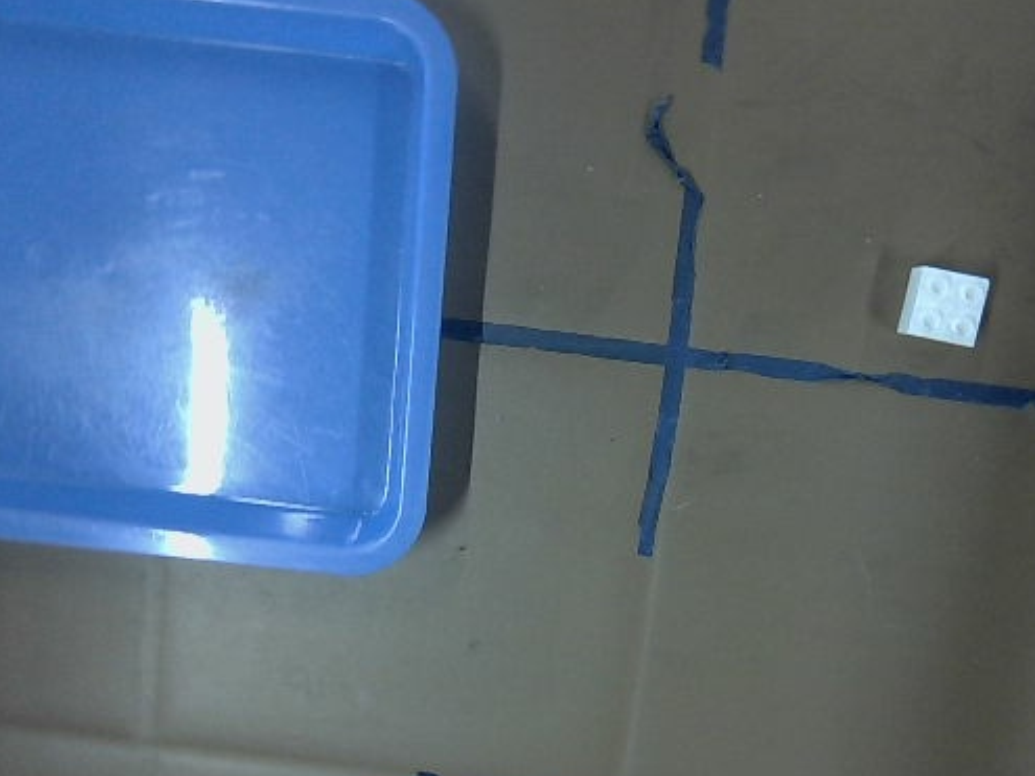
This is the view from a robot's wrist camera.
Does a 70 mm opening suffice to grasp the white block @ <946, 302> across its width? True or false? True.
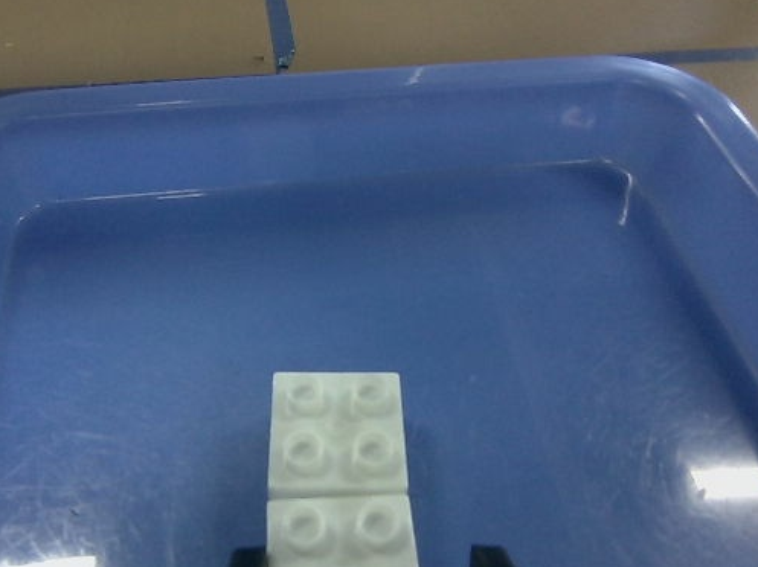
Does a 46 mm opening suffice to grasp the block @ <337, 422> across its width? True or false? True.
